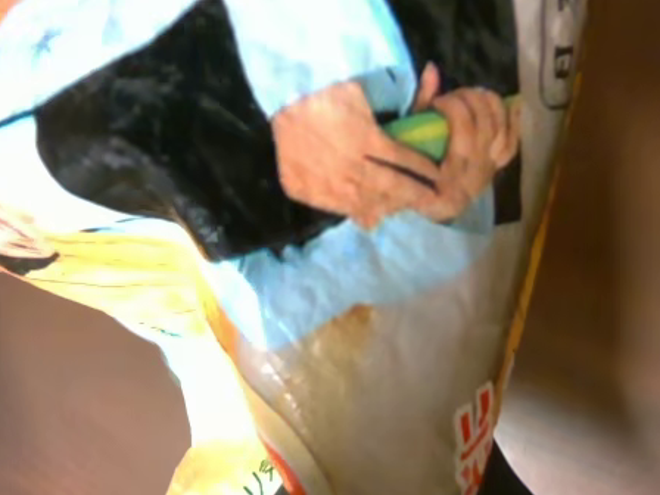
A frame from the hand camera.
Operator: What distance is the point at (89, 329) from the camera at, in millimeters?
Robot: About 282 mm
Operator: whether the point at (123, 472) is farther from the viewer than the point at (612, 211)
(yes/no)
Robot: Yes
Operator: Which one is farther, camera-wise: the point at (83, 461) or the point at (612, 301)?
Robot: The point at (83, 461)
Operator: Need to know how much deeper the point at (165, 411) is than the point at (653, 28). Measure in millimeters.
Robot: About 120 mm
